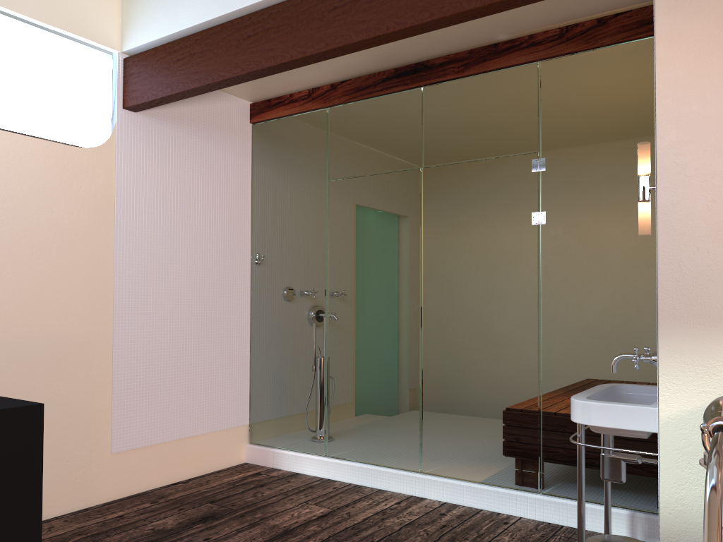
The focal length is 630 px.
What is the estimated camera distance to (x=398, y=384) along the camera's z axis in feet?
12.1

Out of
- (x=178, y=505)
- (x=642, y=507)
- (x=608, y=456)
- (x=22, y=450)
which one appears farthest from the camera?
(x=178, y=505)

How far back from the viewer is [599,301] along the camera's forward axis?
3.04 metres

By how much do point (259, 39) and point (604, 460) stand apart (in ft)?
7.97

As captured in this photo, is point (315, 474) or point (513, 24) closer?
point (513, 24)

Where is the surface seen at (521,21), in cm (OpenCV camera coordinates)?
(81, -140, 318)

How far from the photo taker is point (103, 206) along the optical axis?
11.3 ft

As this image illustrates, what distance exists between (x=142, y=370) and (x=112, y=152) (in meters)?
1.25

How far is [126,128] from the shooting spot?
11.7ft

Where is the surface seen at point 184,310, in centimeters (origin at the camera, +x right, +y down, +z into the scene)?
(-110, 9, 388)

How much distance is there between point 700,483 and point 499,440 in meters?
1.49

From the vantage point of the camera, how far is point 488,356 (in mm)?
3364

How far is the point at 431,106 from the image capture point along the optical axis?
362 centimetres

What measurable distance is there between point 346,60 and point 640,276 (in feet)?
6.72

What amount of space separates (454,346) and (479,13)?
174cm

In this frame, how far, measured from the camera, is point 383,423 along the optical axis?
3.74 metres

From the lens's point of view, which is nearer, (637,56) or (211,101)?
(637,56)

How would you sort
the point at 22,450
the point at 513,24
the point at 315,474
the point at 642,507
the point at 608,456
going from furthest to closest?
the point at 315,474 > the point at 513,24 > the point at 642,507 > the point at 608,456 > the point at 22,450

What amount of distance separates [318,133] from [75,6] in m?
1.53

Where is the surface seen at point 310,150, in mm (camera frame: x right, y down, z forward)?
(-336, -954, 4104)

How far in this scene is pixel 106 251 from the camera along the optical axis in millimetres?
3447

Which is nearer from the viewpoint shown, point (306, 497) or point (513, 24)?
point (513, 24)

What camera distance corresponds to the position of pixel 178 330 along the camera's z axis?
3846 mm
